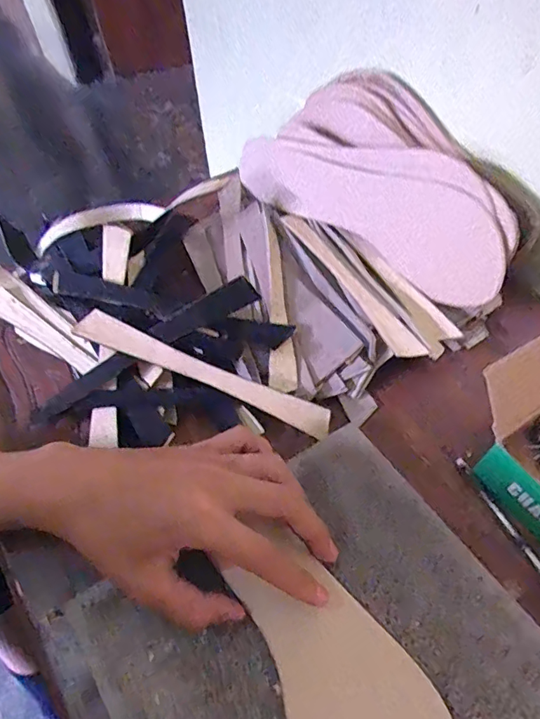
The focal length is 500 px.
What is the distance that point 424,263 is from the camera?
0.41m

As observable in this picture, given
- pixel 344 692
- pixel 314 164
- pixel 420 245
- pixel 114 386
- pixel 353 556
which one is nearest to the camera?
pixel 344 692

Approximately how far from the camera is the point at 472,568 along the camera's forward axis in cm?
28.6

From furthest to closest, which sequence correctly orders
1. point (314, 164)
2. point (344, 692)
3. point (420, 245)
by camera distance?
point (314, 164) > point (420, 245) > point (344, 692)

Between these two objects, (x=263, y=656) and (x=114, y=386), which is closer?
(x=263, y=656)

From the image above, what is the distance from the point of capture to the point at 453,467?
0.34m

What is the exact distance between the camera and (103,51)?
152.0 cm

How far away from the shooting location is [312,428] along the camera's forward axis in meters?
0.35

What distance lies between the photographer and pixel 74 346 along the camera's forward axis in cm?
38.3

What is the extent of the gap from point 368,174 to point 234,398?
0.23 metres

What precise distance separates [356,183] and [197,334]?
0.20 metres

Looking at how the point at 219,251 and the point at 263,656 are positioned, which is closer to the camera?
the point at 263,656

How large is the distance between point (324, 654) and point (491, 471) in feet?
0.51

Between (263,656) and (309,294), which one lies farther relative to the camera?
(309,294)

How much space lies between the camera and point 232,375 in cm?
34.7

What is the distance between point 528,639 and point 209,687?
17.4 centimetres

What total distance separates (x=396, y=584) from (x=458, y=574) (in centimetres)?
3.7

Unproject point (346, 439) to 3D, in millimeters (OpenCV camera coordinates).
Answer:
(52, 55, 339)

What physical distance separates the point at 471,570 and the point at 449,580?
1.5 cm

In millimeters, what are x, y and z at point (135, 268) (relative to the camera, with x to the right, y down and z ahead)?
(-110, -74, 416)

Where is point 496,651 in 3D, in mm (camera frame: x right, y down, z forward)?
(123, 158, 259)

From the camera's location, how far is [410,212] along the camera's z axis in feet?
1.35

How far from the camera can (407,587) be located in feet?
0.93
